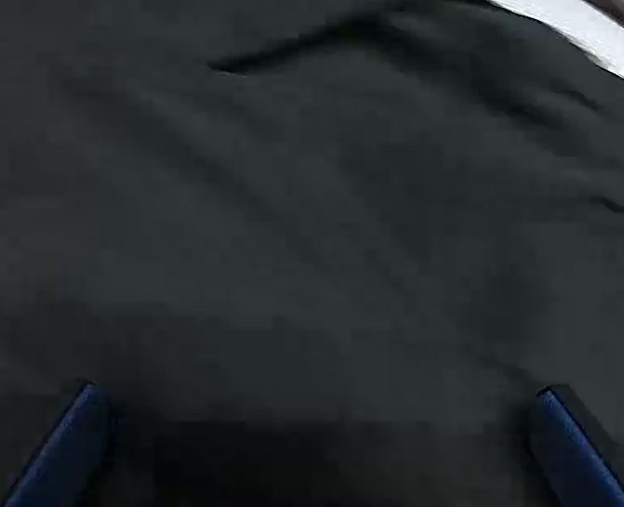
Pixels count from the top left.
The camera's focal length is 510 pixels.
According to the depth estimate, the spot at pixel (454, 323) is 13.2 centimetres from the camera.
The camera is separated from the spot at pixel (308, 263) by 13.4 centimetres.
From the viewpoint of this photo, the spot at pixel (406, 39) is 18.7 centimetres away.
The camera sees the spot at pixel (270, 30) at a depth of 18.2 centimetres.
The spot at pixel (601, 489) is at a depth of 7.5 centimetres.
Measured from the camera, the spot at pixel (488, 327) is 13.2 centimetres away.
